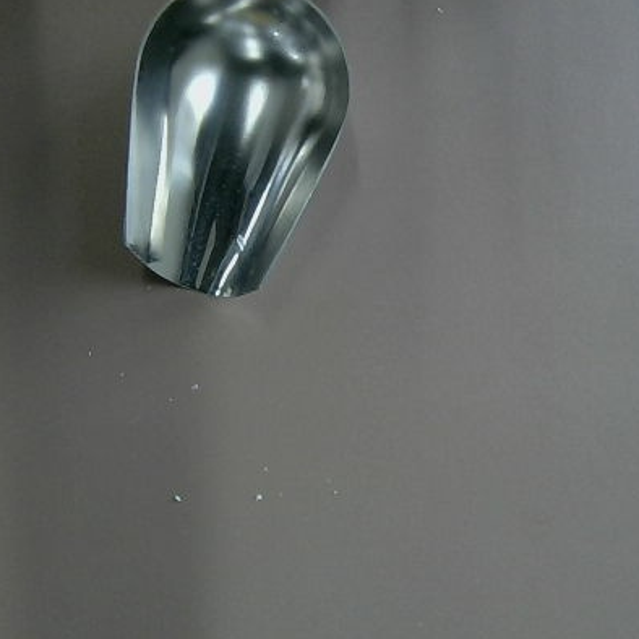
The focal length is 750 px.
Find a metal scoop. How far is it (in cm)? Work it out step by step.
Pixel: (237, 148)
Opposite edges: (131, 92), (348, 105)
Span in the image = √((348 − 131)² + (105 − 92)²) = 217 px
Physical span ≈ 9.9 cm
Depth = focal length × physical span / span in the image = 750 × 9.9 / 217 = 34.2 cm
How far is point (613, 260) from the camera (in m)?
0.391
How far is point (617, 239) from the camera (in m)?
0.392
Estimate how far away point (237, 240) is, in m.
0.358
